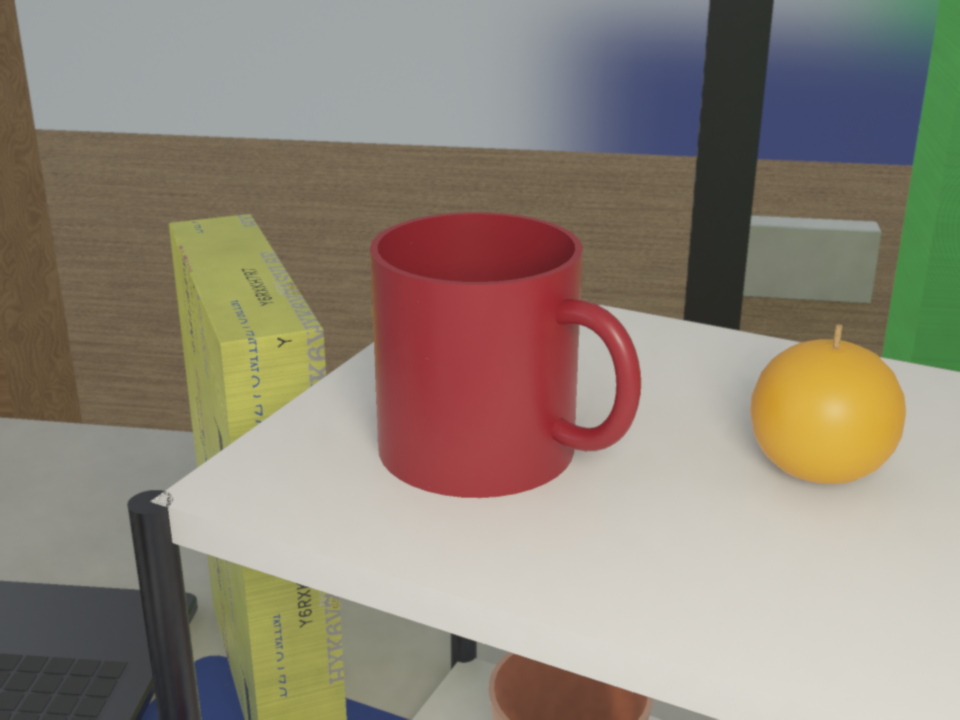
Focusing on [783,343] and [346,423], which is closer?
[346,423]

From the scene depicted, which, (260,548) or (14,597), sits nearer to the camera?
(260,548)

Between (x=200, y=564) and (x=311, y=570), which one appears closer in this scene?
(x=311, y=570)

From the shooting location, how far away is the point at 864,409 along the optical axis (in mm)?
468

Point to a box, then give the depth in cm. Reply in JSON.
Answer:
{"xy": [231, 392], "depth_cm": 61.8}

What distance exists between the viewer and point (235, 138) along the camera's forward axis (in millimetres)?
5176

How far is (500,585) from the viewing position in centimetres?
43.6

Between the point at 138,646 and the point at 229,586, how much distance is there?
0.137 m

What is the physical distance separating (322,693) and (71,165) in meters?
4.470

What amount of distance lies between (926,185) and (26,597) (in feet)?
5.355

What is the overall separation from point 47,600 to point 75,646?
0.065 metres

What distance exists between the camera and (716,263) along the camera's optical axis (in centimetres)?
288.5

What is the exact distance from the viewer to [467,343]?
0.461 metres

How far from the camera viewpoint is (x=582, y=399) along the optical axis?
1.872 feet

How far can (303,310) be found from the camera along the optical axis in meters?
0.643

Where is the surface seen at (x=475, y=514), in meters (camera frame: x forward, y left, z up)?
(0.479, 0.002, -0.062)

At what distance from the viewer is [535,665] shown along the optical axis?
0.688 meters

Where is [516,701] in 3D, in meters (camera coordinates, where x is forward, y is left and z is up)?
(0.685, -0.021, -0.196)
